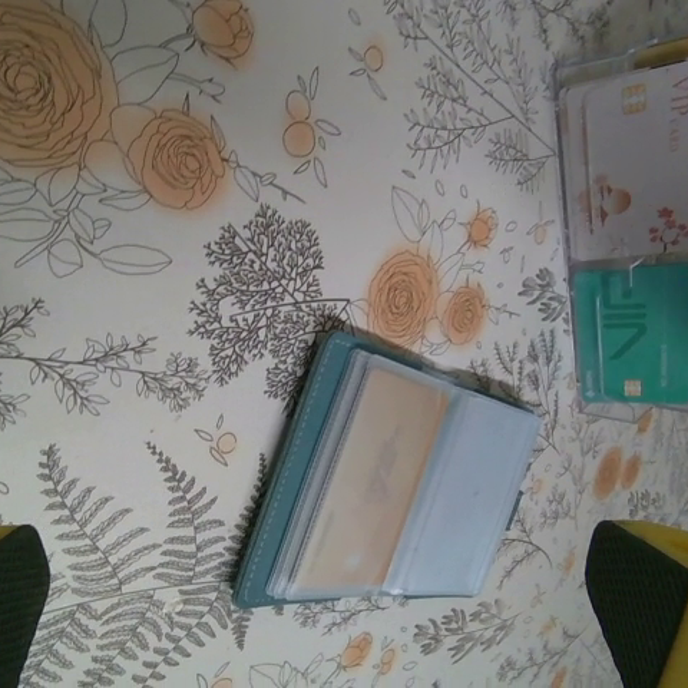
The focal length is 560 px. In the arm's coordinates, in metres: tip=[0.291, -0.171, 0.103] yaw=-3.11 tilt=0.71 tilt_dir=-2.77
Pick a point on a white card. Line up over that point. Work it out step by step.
White card: pixel (632, 159)
Going straight down, the gripper lands at: (120, 410)
Offset right in the image ≈ 0.237 m
Offset up in the image ≈ 0.077 m
Image right, in the arm's axes = (cos(yaw), sin(yaw)) = (cos(-3.11), sin(-3.11)) = (-1.000, -0.032)
Image up, in the arm's axes = (-sin(yaw), cos(yaw)) = (0.032, -1.000)
Move = offset right · image right + offset up · image up = 0.237 · (-1.000, -0.032) + 0.077 · (0.032, -1.000) = (-0.235, -0.085) m
Target = tip + move = (0.291, -0.171) + (-0.235, -0.085) = (0.056, -0.256) m
Length of the move = √((-0.235)² + (-0.085)²) = 0.250 m
Lined up to begin with (within 0.02 m)? 0.250 ≥ 0.02, so no
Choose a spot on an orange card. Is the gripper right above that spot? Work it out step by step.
Orange card: pixel (374, 486)
Going straight down, the gripper lands at: (120, 410)
Offset right in the image ≈ 0.093 m
Offset up in the image ≈ -0.051 m
Image right, in the arm's axes = (cos(yaw), sin(yaw)) = (cos(-3.11), sin(-3.11)) = (-1.000, -0.032)
Image up, in the arm's axes = (-sin(yaw), cos(yaw)) = (0.032, -1.000)
Move = offset right · image right + offset up · image up = 0.093 · (-1.000, -0.032) + (-0.051) · (0.032, -1.000) = (-0.095, 0.048) m
Target = tip + move = (0.291, -0.171) + (-0.095, 0.048) = (0.196, -0.123) m
Length of the move = √((-0.095)² + 0.048²) = 0.106 m
Lined up (within 0.02 m)? 0.106 ≥ 0.02, so no
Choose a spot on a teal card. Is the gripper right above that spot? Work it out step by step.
Teal card: pixel (632, 337)
Going straight down, the gripper lands at: (120, 410)
Offset right in the image ≈ 0.269 m
Offset up in the image ≈ -0.013 m (measured parallel to the ground, though from here the point appears above the landing spot)
Image right, in the arm's axes = (cos(yaw), sin(yaw)) = (cos(-3.11), sin(-3.11)) = (-1.000, -0.032)
Image up, in the arm's axes = (-sin(yaw), cos(yaw)) = (0.032, -1.000)
Move = offset right · image right + offset up · image up = 0.269 · (-1.000, -0.032) + (-0.013) · (0.032, -1.000) = (-0.269, 0.004) m
Target = tip + move = (0.291, -0.171) + (-0.269, 0.004) = (0.022, -0.167) m
Length of the move = √((-0.269)² + 0.004²) = 0.269 m
Lined up (within 0.02 m)? 0.269 ≥ 0.02, so no
